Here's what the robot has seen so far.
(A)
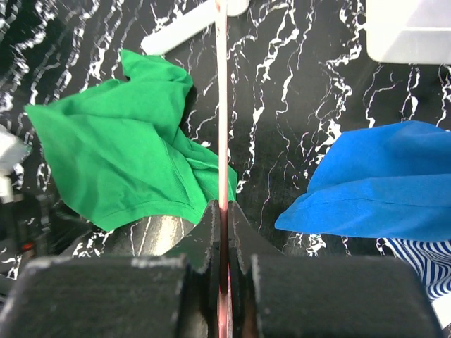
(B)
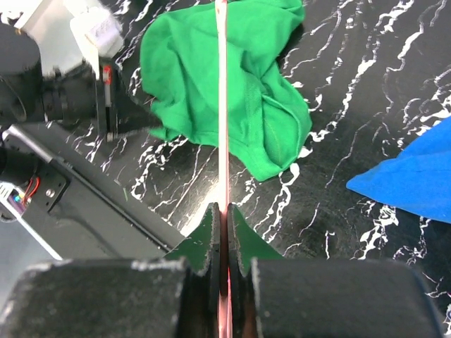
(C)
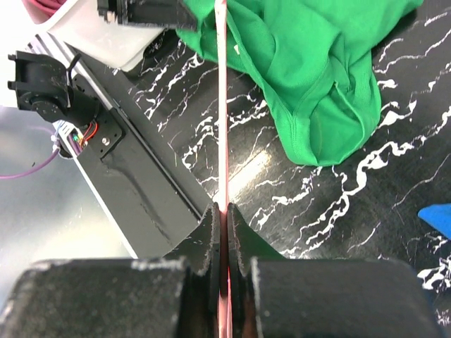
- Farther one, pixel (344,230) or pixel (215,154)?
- pixel (215,154)
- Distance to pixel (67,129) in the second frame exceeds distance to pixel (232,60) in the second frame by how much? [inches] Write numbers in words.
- five inches
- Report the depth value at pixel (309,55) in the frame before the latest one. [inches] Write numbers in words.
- seventeen inches
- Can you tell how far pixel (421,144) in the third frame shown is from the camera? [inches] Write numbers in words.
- thirteen inches
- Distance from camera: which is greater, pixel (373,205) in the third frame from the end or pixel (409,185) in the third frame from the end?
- pixel (373,205) in the third frame from the end
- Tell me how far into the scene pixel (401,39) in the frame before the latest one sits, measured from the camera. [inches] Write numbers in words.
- sixteen inches
